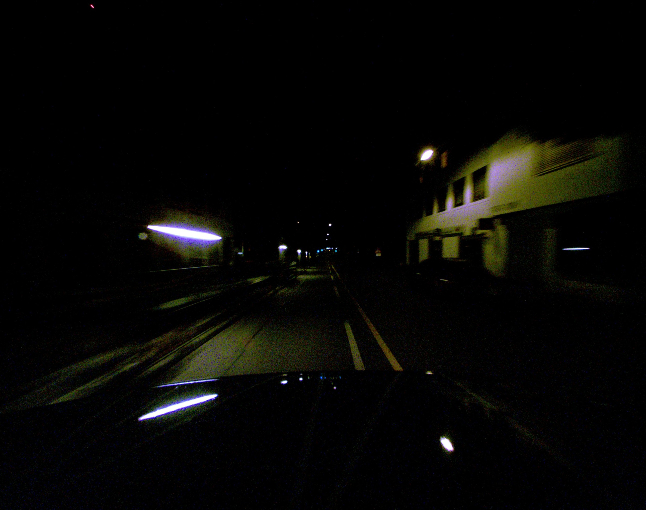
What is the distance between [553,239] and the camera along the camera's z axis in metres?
8.07

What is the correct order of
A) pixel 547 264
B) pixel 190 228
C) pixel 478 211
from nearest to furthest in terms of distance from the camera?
pixel 547 264
pixel 478 211
pixel 190 228

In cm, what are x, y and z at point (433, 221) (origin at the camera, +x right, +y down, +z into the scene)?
(820, -270, 1710)

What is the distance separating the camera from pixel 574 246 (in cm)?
780

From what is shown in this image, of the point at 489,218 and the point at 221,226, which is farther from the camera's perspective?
the point at 221,226

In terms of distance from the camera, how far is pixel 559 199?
734cm

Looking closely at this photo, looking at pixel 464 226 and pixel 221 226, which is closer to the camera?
pixel 464 226

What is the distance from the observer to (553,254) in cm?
807

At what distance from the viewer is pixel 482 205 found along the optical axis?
38.1 feet

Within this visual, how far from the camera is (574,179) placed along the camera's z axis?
22.6ft

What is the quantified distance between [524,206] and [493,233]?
7.94 feet

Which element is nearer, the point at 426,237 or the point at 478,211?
the point at 478,211

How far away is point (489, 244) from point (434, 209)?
20.7 feet

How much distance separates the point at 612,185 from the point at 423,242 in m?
13.0

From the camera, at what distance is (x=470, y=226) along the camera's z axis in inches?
497

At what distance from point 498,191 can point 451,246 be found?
5173 mm

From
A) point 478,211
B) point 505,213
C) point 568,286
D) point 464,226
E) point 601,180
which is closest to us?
point 601,180

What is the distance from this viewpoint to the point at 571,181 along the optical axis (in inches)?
274

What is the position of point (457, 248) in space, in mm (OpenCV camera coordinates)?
(8204, -558, 13990)

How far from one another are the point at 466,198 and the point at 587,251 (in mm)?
6603

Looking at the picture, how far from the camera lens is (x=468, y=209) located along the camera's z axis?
504 inches

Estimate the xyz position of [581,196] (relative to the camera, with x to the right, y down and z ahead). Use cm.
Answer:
(761, -181, 671)

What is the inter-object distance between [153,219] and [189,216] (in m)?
4.38
